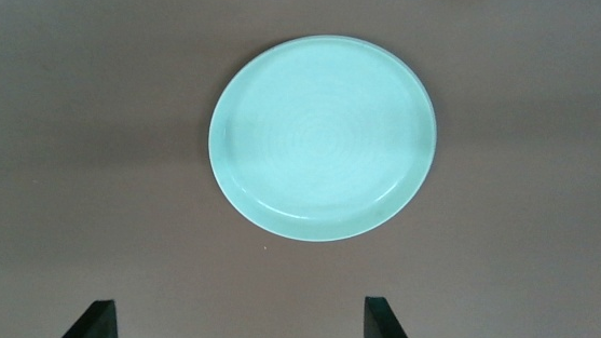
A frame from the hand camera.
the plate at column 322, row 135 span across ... 187 mm.
